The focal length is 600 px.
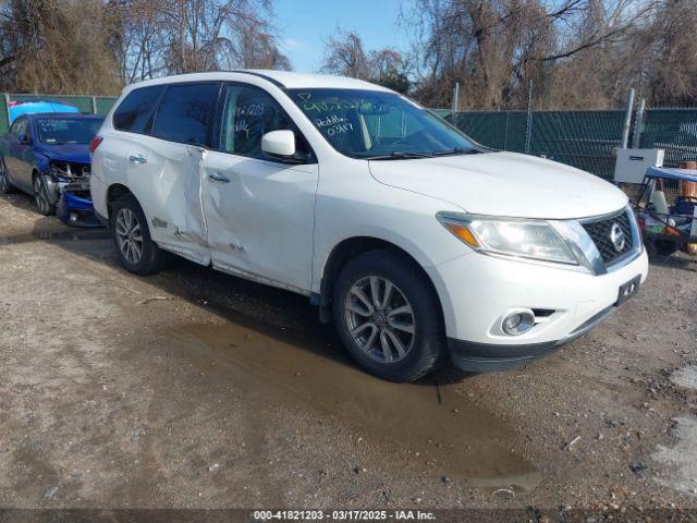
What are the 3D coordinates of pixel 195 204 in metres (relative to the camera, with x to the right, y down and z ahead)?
(-1.24, -0.46, 4.83)

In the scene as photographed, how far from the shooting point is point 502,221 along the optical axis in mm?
3223

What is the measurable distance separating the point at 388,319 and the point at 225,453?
1.24 metres

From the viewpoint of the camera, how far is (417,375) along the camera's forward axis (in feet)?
11.9

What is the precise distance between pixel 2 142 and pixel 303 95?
8.97 metres

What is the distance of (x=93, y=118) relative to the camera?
1001 cm

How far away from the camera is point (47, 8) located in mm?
25703

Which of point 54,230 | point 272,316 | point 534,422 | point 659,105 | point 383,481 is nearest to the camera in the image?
point 383,481

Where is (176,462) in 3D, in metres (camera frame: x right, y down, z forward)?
(-0.86, 1.01, 2.98)

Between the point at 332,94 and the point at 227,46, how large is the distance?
1832 centimetres

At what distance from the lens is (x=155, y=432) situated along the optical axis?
324 centimetres

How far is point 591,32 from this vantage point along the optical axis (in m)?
23.6

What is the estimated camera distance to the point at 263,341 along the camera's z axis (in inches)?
175

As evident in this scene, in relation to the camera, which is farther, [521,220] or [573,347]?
[573,347]

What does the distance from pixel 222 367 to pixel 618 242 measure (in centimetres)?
267

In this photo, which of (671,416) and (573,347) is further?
(573,347)

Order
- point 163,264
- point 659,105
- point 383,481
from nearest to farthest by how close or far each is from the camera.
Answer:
1. point 383,481
2. point 163,264
3. point 659,105

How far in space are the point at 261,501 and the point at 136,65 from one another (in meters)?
27.7

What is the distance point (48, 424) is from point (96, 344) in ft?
3.65

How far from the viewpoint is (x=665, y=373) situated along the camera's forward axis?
3984 millimetres

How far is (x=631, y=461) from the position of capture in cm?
300

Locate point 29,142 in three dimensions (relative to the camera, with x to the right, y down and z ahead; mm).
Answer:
(-5039, -1887, 9414)

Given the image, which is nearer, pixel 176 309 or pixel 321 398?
pixel 321 398
